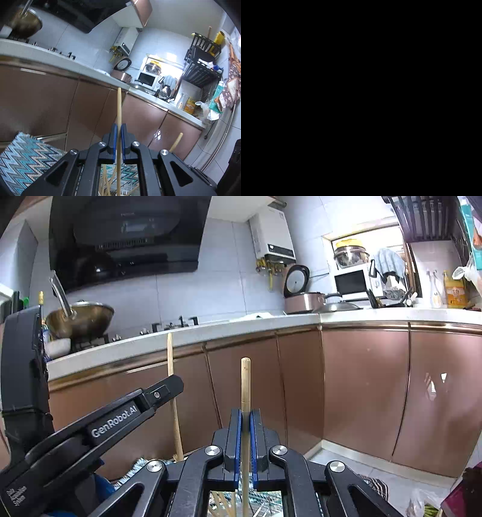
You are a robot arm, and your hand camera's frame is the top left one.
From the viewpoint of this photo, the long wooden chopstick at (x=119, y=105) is 14 cm away.
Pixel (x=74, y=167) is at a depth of 5 cm.
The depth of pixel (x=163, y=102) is 79 cm.
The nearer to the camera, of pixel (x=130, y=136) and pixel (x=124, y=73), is pixel (x=130, y=136).
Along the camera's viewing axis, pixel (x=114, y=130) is 10 cm out.
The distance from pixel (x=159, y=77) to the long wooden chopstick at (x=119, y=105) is 133 cm.
